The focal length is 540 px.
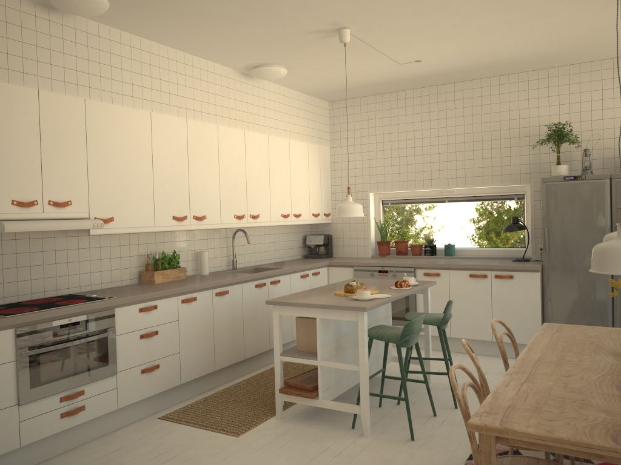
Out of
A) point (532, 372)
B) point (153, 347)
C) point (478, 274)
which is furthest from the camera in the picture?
point (478, 274)

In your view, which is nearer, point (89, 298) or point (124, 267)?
point (89, 298)

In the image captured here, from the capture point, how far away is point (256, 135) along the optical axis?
548 centimetres

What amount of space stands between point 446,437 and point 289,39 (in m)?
3.20

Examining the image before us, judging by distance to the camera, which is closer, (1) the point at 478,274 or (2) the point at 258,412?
(2) the point at 258,412

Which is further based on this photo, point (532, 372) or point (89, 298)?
point (89, 298)

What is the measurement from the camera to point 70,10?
11.2 ft

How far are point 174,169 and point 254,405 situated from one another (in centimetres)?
201

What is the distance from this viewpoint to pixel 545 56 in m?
5.07

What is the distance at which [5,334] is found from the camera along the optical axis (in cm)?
304

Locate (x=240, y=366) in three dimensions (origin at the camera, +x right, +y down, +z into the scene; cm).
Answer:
(-64, 126, 493)

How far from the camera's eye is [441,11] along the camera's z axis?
3863 millimetres

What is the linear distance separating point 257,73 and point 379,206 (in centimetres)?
238

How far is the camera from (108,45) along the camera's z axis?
3.95 m

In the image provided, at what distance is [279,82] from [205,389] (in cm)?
321

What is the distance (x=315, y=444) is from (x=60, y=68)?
2999 millimetres

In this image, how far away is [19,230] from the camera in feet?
10.5

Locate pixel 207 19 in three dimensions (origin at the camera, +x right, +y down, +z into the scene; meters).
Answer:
(-0.74, -1.51, 3.87)

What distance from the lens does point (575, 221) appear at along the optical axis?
16.2 feet

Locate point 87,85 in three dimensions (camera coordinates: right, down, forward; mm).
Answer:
(-1571, -1009, 3792)

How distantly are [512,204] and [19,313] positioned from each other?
483cm

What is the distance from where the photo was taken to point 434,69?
213 inches

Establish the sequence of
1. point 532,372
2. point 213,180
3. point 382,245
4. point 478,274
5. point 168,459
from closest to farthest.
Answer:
point 532,372 → point 168,459 → point 213,180 → point 478,274 → point 382,245
